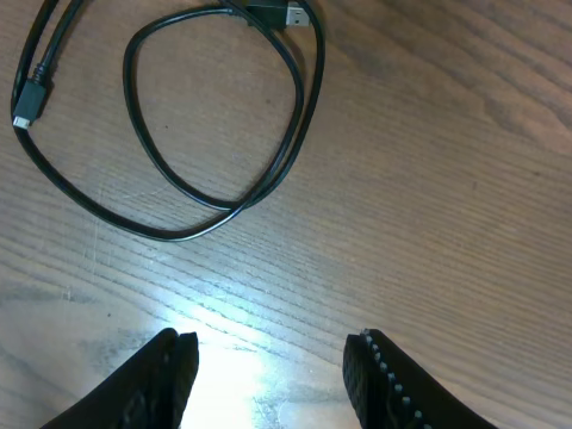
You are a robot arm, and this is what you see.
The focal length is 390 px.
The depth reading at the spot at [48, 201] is 21.9 centimetres.
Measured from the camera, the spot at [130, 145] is 21.6 centimetres away.
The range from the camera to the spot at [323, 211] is 23.2 centimetres.
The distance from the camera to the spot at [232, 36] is 20.9 centimetres.
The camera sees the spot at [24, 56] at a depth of 19.9 centimetres.
